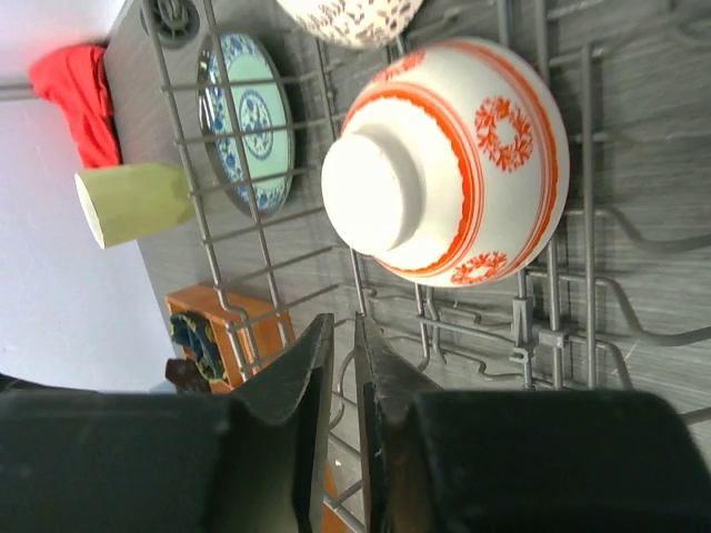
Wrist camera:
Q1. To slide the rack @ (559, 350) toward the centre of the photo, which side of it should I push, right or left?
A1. Right

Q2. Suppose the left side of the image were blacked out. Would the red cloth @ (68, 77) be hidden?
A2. Yes

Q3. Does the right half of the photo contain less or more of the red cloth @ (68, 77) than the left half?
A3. Less

